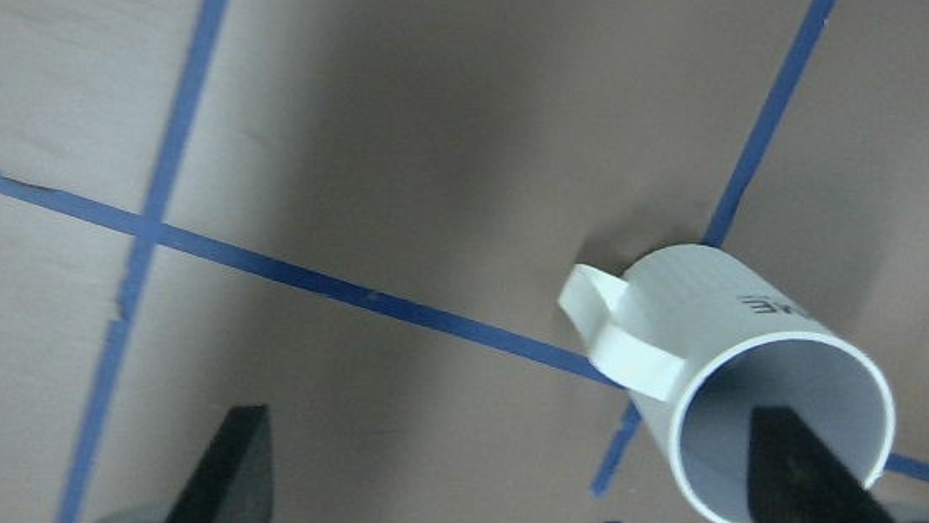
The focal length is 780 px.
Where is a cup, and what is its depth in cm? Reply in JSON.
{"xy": [706, 346], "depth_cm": 28.3}
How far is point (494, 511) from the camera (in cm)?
38.8
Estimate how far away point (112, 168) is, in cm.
33.5
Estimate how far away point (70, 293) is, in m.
0.35
